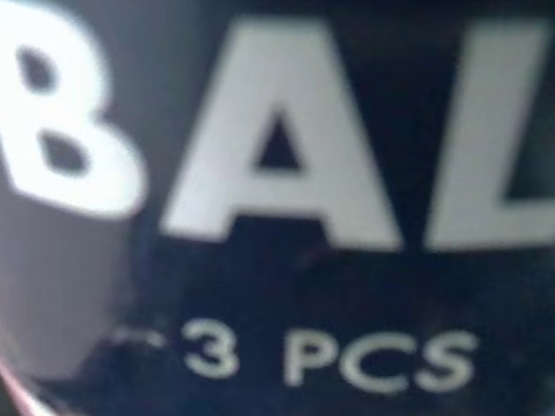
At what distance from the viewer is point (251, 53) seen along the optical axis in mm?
39

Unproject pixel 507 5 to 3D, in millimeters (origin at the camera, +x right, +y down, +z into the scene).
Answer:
(13, -12, 38)

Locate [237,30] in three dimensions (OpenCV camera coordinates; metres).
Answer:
(-0.002, -0.010, 0.038)

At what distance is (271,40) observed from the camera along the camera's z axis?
39mm

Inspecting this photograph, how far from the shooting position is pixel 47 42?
0.134ft

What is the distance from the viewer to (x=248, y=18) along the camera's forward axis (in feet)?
0.125

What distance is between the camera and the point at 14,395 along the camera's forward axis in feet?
0.202

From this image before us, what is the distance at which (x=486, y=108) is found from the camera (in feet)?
0.134

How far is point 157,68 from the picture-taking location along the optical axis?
40mm

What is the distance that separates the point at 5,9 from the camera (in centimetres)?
4.0

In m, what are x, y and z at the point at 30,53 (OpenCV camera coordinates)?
(-0.016, -0.010, 0.042)

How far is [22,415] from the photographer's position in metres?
0.062
